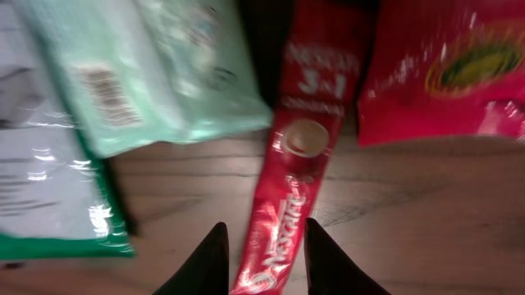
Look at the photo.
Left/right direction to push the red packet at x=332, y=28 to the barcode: left.
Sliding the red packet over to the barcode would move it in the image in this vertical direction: down.
